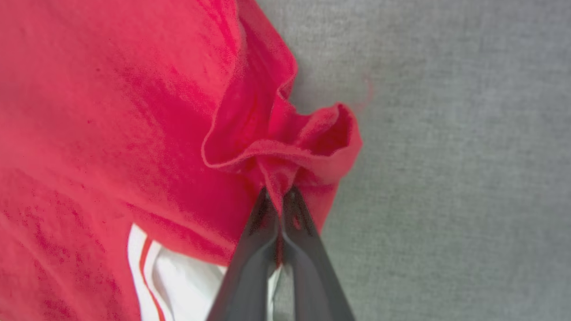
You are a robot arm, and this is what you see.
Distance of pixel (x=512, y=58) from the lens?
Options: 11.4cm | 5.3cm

11.4cm

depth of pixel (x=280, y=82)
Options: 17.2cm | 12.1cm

12.1cm

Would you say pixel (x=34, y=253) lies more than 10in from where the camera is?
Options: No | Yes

No

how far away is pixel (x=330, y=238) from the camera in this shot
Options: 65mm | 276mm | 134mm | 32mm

134mm

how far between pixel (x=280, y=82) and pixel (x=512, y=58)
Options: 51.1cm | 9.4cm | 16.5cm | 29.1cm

9.4cm

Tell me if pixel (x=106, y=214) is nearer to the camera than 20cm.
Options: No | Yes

Yes

